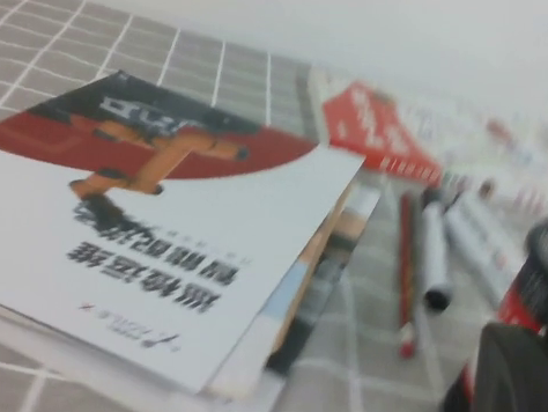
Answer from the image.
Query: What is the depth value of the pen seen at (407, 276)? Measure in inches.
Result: 17.2
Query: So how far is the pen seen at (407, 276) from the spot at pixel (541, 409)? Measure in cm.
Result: 35.6
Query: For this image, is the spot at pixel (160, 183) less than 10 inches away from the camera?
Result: no
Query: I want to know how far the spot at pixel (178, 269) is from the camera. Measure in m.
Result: 0.353
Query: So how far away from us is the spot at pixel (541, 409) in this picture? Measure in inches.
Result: 3.4
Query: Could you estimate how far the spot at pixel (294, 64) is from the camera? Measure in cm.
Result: 75.2
